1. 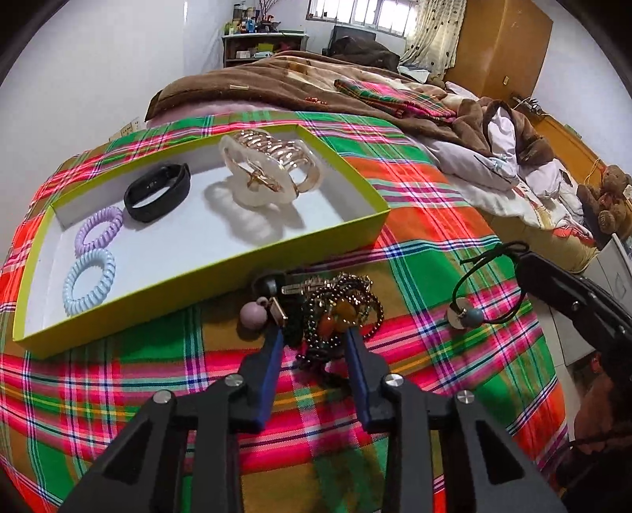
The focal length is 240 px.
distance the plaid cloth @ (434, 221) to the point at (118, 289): 257 millimeters
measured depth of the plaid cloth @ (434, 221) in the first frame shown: 198 millimeters
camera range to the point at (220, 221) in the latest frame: 164 millimeters
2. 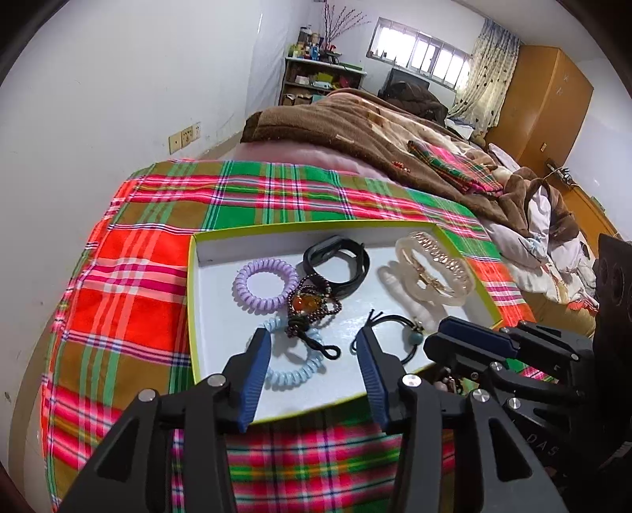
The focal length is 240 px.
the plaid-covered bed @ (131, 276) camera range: 171 millimeters
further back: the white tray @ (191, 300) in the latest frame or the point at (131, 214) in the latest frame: the point at (131, 214) in the latest frame
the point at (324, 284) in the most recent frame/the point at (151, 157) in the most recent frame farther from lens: the point at (151, 157) in the most recent frame
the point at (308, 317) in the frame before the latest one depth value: 115 millimeters
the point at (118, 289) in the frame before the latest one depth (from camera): 122 millimeters
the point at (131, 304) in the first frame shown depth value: 96 millimeters
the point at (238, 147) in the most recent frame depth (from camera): 462 millimeters
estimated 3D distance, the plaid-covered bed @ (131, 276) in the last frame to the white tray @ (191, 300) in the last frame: 82 millimeters
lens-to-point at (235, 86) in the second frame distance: 1112 millimeters
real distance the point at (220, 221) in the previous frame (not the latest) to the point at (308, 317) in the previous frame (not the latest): 100 millimeters
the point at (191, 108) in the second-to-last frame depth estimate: 353 millimeters
